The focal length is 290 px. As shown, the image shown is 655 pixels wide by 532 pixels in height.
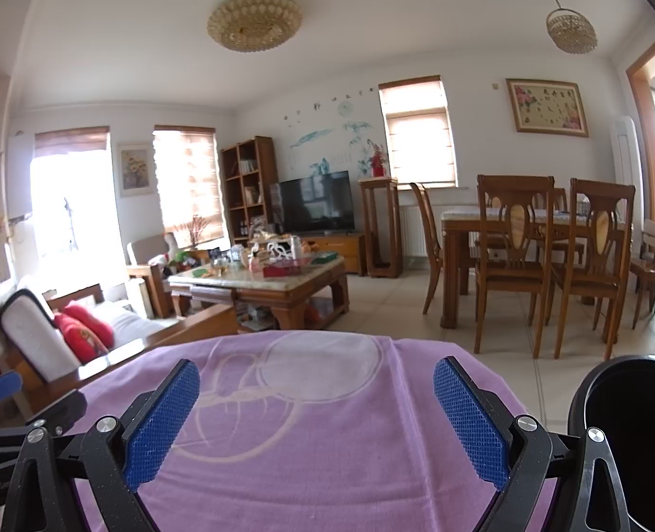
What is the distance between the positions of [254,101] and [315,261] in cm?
358.5

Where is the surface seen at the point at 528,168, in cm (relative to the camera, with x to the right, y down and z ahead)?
(237.6, -118.5, 271.8)

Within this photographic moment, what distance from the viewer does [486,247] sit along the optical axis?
4.780ft

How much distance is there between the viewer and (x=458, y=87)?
2.867 meters

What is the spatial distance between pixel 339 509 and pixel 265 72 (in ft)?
14.329

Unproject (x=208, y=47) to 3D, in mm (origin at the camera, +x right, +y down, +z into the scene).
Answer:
(-1282, -2507, 2419)

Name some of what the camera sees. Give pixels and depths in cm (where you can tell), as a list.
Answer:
- dining table (461, 224): 168.8 cm
- purple cloth (311, 477): 18.1 cm
- black bin (637, 440)

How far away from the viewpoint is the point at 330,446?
213 millimetres

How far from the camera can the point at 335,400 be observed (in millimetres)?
274

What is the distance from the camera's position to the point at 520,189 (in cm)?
121.0

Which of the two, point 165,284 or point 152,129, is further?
point 152,129

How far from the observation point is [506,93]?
8.492 feet

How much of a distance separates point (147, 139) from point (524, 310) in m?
4.771

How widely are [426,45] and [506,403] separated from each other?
157.01 inches

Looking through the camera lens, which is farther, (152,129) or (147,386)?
(152,129)

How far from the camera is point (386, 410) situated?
247mm

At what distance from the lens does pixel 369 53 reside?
301.9cm

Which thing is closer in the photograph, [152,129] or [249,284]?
[249,284]
